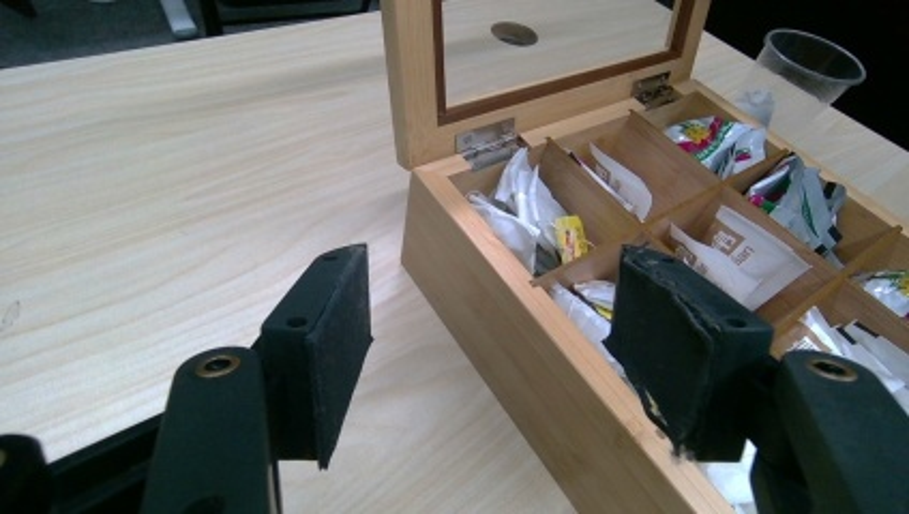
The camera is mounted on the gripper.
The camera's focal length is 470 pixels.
Is the cup's pixel x-coordinate less than half the image width? Answer: no
Dragging a cursor across the photo from the right edge to the left edge, which would it pass first, the lid or the cup? Answer: the cup
